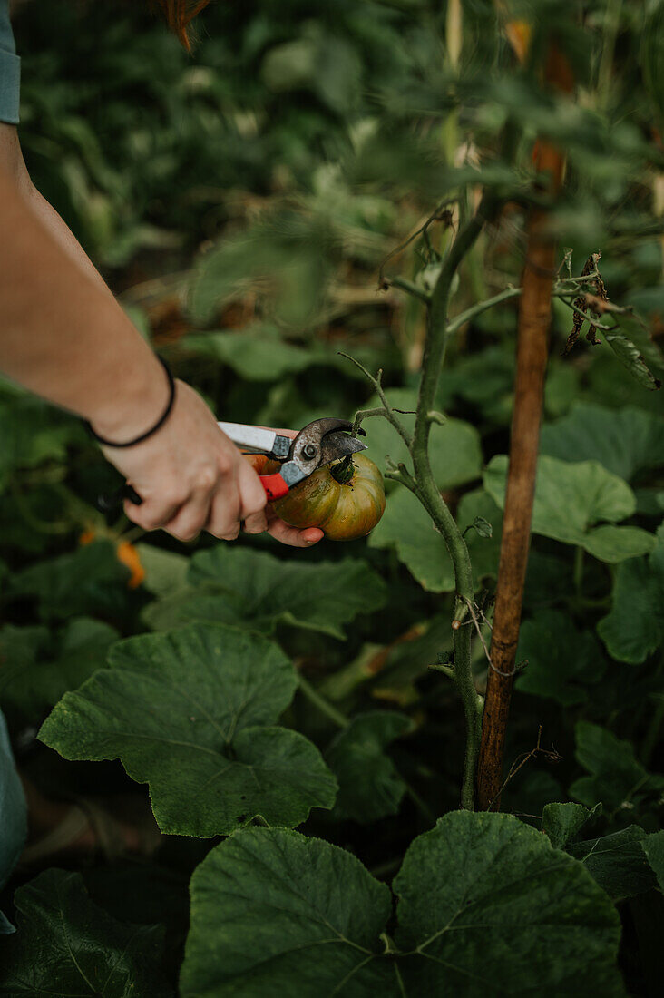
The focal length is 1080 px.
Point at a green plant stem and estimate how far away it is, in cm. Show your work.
Location: (435, 498)
Opposite edges: (465, 807), (485, 193)
Apparent size = sqrt((485 - 465)**2 + (807 - 193)**2) = 614 px
Physical size ~ 45.8 cm
Distance from the camera = focal length * physical size / apparent size = 1080 * 45.8 / 614 = 80.6 cm
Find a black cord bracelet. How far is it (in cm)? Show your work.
Location: (151, 428)
Opposite edges: (105, 446), (175, 387)
Apparent size = sqrt((175 - 105)**2 + (446 - 387)**2) = 92 px
Physical size ~ 6.2 cm
Distance from the camera = focal length * physical size / apparent size = 1080 * 6.2 / 92 = 72.8 cm
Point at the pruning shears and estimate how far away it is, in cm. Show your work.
Location: (281, 450)
Opposite edges: (98, 500), (364, 432)
Apparent size = sqrt((364 - 98)**2 + (500 - 432)**2) = 275 px
Physical size ~ 21.4 cm
Distance from the camera = focal length * physical size / apparent size = 1080 * 21.4 / 275 = 84.0 cm
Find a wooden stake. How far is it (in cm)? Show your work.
Location: (519, 465)
Opposite edges: (489, 807), (555, 52)
Apparent size = sqrt((555 - 489)**2 + (807 - 52)**2) = 758 px
Physical size ~ 53.5 cm
Distance from the camera = focal length * physical size / apparent size = 1080 * 53.5 / 758 = 76.2 cm
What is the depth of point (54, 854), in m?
1.209
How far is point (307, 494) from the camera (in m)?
0.840
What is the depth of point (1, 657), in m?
1.257
